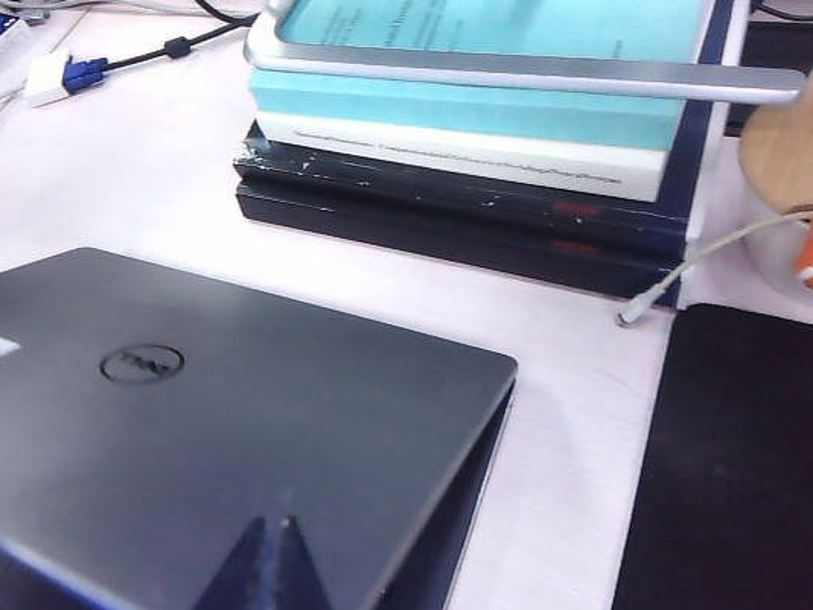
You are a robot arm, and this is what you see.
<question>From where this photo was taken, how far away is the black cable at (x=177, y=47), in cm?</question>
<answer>64.3 cm</answer>
